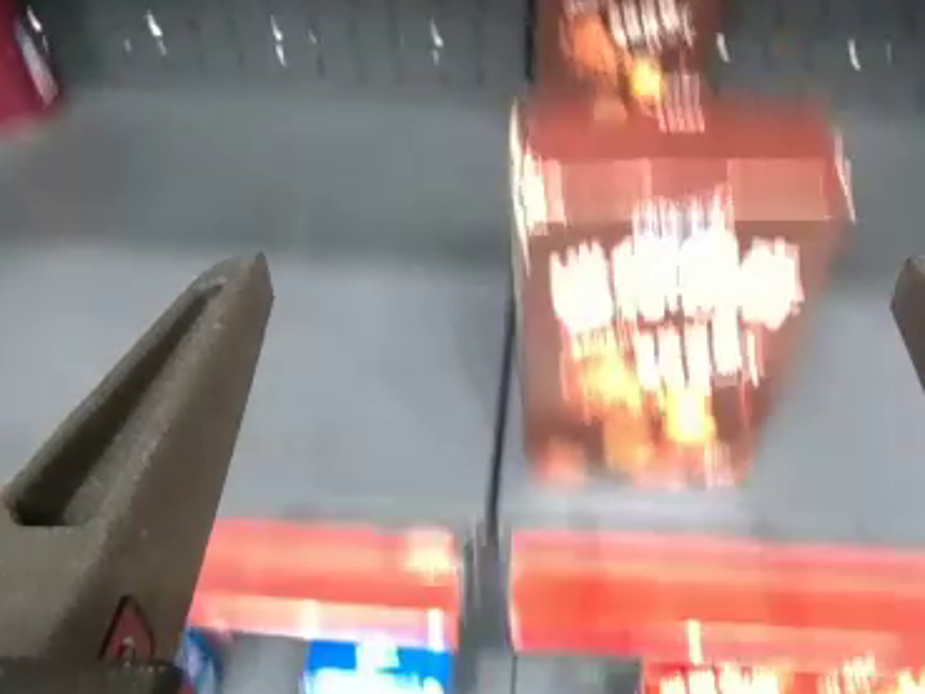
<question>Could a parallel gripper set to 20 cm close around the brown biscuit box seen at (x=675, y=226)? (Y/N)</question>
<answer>Y</answer>
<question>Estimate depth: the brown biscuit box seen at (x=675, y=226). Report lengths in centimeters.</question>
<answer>23.7</answer>
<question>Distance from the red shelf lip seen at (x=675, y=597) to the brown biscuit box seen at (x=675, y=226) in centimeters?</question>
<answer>17.0</answer>
